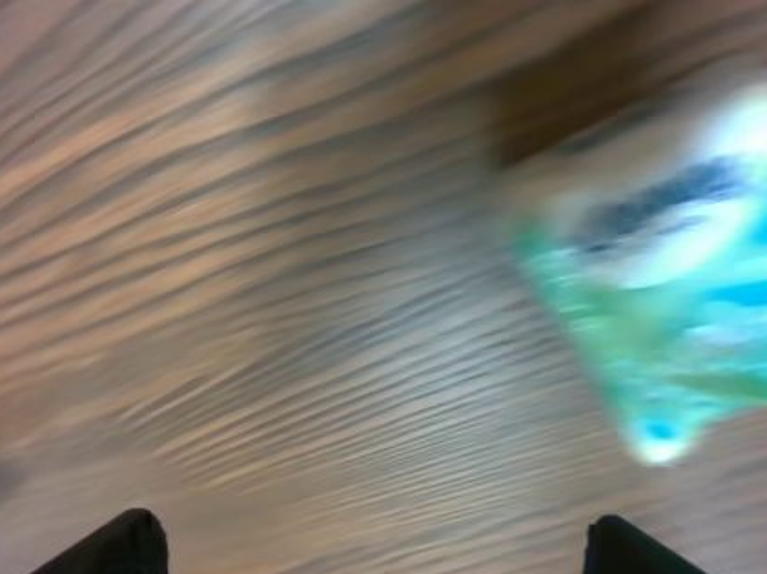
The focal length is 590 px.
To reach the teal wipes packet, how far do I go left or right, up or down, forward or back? The move is 2 inches to the right, 2 inches up and 1 inch forward.
